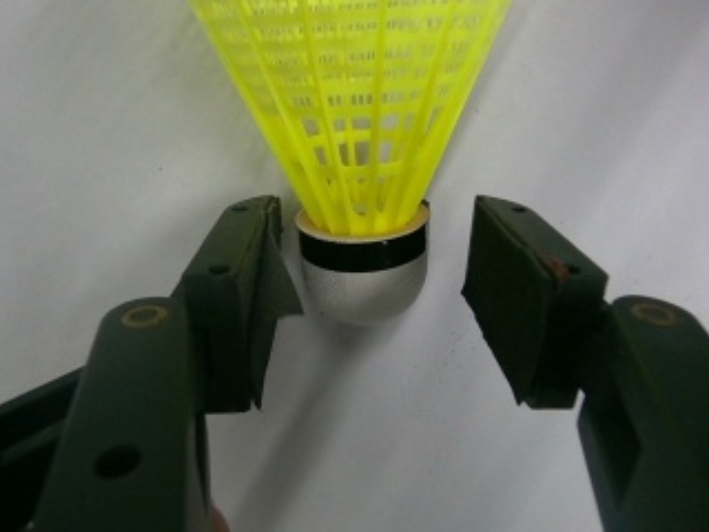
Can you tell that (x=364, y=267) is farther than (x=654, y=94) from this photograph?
No

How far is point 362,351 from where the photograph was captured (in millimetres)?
119

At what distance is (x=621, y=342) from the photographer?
65mm

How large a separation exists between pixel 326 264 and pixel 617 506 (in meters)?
0.058

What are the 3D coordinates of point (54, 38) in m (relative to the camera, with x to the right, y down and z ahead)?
(-0.058, -0.044, 0.091)

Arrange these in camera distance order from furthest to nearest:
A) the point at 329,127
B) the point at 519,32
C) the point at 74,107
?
the point at 519,32 > the point at 74,107 > the point at 329,127

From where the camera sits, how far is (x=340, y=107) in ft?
0.243

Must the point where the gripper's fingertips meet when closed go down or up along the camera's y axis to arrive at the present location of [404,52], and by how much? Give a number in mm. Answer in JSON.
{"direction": "up", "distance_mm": 27}

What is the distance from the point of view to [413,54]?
71 millimetres

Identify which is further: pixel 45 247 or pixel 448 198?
pixel 448 198

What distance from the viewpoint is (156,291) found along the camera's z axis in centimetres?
10.4

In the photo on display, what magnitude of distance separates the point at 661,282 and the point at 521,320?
88 mm

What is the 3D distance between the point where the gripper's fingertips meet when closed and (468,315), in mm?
36

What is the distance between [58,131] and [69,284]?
0.031 meters

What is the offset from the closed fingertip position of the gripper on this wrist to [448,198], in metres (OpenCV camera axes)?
(0.019, -0.012, 0.011)

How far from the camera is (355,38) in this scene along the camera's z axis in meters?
0.070

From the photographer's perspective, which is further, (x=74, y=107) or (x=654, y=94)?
(x=654, y=94)

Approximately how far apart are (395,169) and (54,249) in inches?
2.82

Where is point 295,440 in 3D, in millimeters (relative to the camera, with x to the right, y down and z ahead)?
(-14, 43, 118)

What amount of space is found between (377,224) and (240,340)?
0.108ft

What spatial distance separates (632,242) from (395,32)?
102mm

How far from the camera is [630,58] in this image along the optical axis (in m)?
0.126

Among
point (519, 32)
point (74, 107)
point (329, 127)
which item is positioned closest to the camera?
point (329, 127)

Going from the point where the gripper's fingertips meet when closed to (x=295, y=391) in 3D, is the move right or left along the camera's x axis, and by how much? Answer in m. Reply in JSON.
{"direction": "left", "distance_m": 0.018}

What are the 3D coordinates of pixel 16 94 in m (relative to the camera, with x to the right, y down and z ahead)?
(-0.065, -0.033, 0.091)

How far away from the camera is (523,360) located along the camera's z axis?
0.078 m

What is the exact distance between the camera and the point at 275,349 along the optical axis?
113mm
